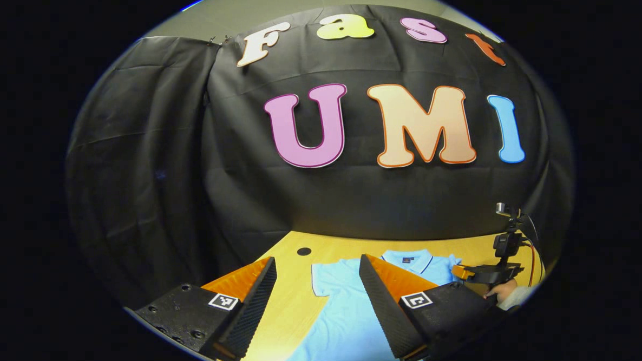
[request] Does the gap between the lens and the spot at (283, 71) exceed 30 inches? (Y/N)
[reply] N
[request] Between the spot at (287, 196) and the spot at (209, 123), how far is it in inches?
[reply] 22.7
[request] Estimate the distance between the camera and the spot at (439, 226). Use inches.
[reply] 18.7
